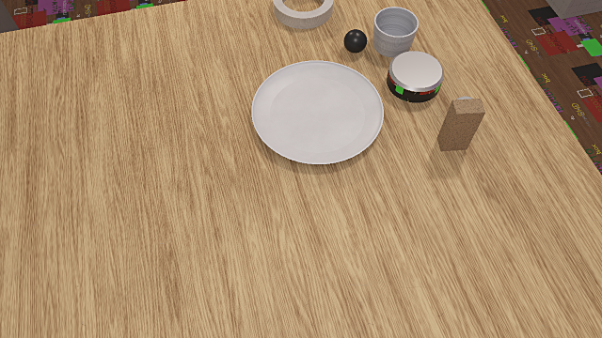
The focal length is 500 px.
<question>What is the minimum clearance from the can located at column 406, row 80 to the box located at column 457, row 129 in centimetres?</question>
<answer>Around 6.6 cm.</answer>
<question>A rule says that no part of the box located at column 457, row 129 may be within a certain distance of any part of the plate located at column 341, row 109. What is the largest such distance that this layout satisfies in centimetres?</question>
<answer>Around 8.3 cm.</answer>
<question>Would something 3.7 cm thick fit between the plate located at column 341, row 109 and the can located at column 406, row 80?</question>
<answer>No.</answer>
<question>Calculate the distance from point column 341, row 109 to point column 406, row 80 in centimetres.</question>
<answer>Around 10.7 cm.</answer>
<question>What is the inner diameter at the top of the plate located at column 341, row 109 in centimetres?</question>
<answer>Around 19.5 cm.</answer>
